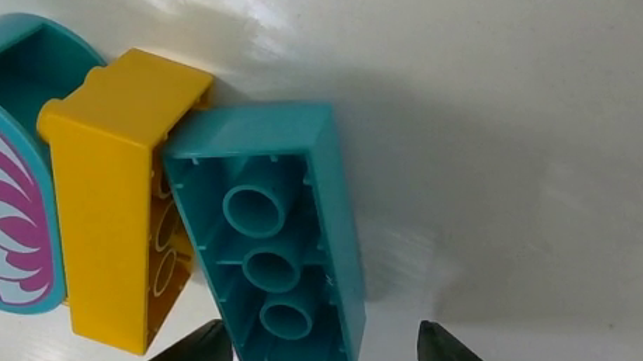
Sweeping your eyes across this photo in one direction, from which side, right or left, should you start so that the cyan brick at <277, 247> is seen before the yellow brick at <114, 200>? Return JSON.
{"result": "right"}
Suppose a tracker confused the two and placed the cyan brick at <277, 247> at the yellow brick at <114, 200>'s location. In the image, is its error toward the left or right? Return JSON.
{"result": "left"}
